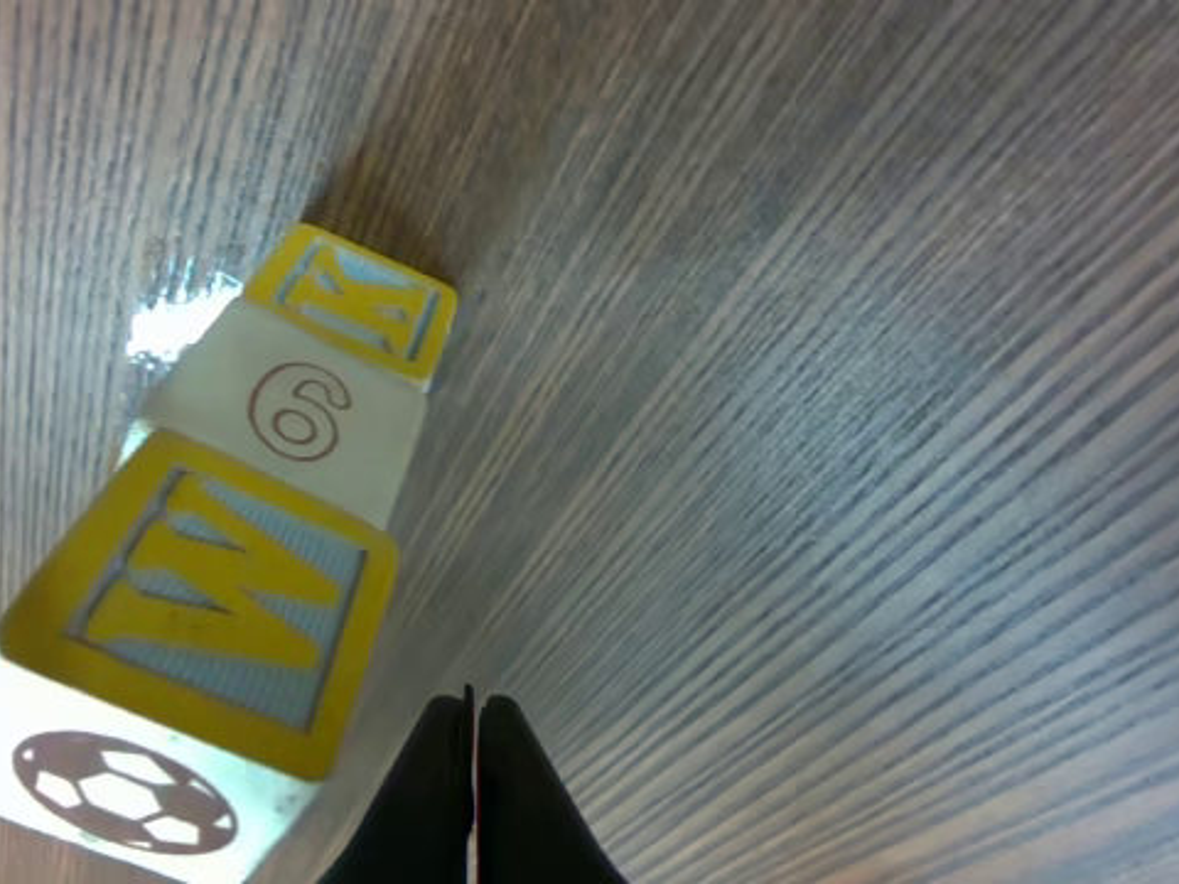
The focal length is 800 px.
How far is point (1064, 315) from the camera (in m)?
0.124
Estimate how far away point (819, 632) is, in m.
0.176
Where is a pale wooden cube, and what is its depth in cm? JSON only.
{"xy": [195, 615], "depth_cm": 7.6}
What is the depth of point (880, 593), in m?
0.166
